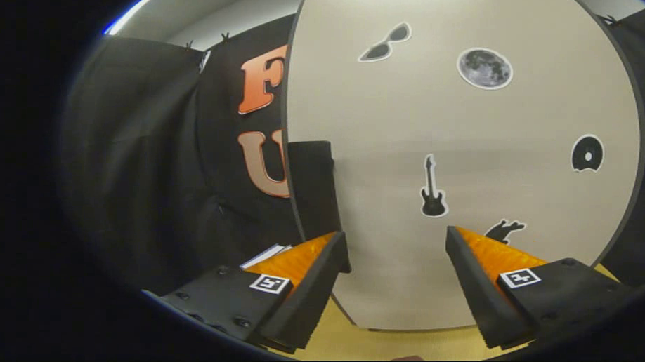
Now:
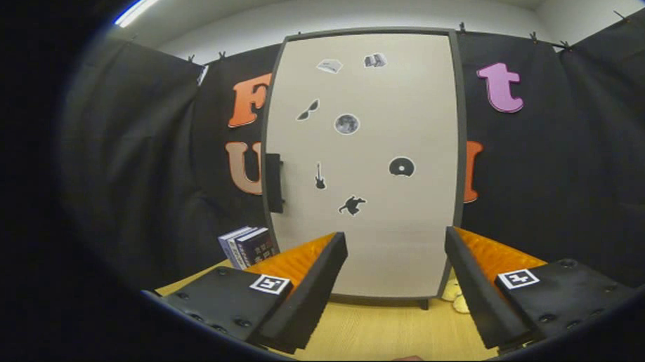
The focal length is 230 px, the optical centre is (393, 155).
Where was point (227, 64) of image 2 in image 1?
[233, 45]
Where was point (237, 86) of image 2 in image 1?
[245, 65]
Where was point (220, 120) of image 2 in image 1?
[228, 108]
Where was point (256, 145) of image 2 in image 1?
[276, 133]
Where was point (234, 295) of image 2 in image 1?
on the gripper
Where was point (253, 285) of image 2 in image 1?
on the gripper
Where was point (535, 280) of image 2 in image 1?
on the gripper
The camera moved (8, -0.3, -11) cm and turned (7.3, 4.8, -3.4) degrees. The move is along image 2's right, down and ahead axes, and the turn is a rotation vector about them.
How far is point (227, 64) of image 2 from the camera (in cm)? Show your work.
In image 1: (233, 45)
Lens distortion: too large to triangulate
Depth: about 98.3 cm
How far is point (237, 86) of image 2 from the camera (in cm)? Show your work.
In image 1: (245, 65)
Lens distortion: too large to triangulate
Depth: about 94.6 cm
